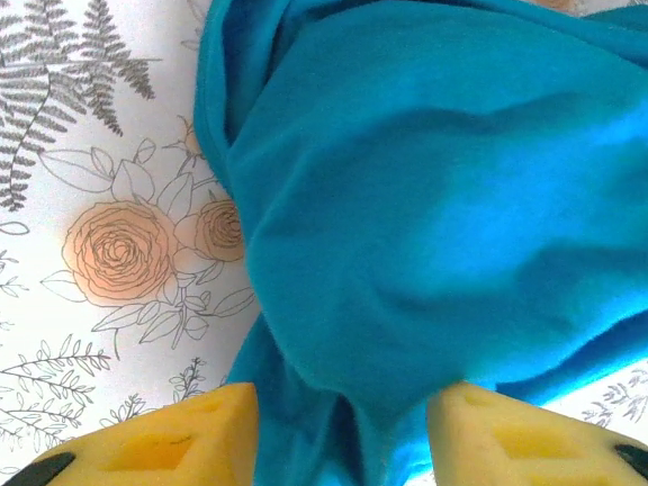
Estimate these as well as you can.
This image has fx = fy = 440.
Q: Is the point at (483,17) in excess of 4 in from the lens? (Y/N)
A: Y.
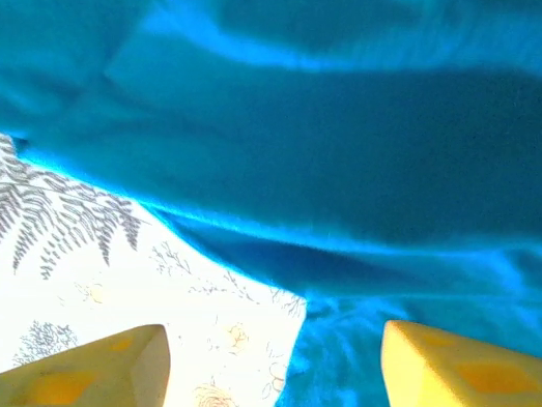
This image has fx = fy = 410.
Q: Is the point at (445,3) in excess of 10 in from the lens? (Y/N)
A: N.
